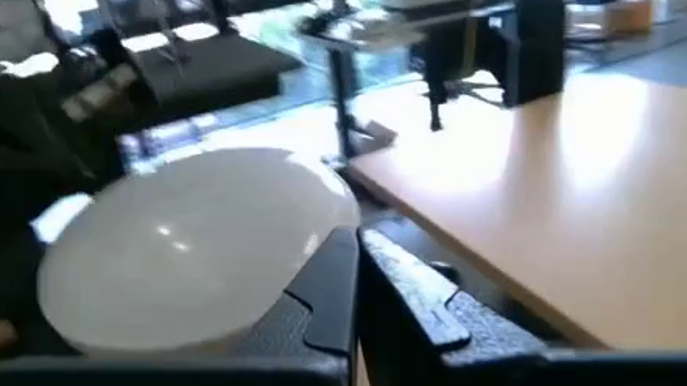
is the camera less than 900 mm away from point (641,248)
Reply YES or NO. YES.
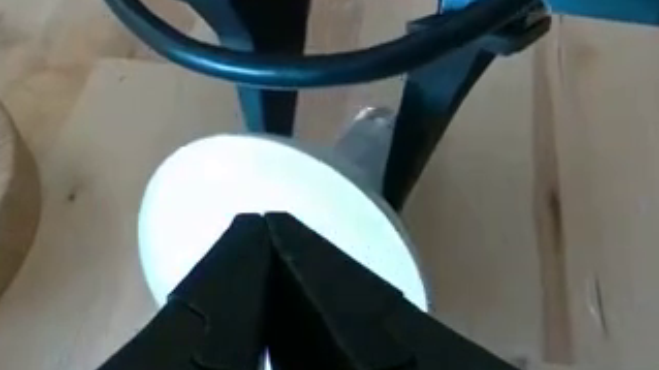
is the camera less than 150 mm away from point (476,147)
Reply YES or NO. NO.
